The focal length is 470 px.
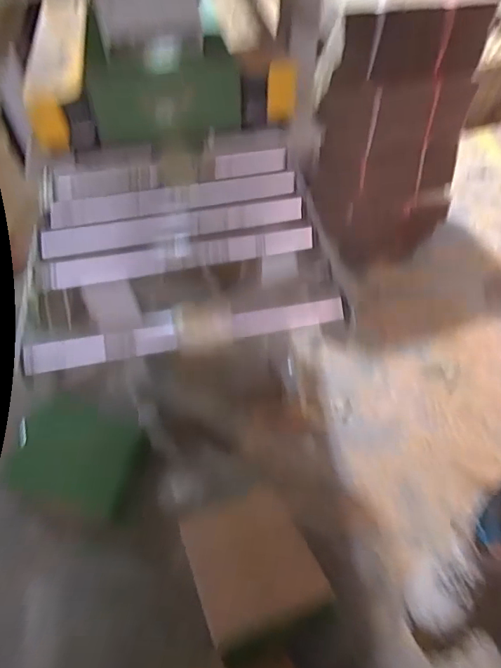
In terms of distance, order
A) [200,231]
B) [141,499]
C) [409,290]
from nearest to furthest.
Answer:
[200,231] → [141,499] → [409,290]

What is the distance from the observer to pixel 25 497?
0.94 metres

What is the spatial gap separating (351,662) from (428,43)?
1338 mm

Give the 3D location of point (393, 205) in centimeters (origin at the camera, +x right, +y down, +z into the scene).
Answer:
(45.6, -40.7, 149.2)

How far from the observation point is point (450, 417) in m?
1.09

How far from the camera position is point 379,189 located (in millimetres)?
1464

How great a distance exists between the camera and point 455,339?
125.2 cm

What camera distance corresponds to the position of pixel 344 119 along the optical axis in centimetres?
130.4

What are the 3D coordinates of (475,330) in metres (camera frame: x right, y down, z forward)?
(0.609, -0.009, 1.272)

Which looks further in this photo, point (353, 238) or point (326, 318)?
point (353, 238)

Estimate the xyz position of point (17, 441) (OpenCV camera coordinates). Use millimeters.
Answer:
(-485, 224, 976)

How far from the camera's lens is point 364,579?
0.84m

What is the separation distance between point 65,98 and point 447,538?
0.99m

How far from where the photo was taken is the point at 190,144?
66.9cm

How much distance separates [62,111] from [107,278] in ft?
0.91

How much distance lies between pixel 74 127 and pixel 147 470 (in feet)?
2.22

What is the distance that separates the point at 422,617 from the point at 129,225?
0.80 m

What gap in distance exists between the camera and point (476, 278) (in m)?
1.41

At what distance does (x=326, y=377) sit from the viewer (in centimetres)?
114.0

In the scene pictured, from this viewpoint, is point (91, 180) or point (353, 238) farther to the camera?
point (353, 238)

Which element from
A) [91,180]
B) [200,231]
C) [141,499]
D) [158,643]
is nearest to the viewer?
[200,231]

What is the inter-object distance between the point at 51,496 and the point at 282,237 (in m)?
0.75

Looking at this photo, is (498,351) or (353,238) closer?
(498,351)
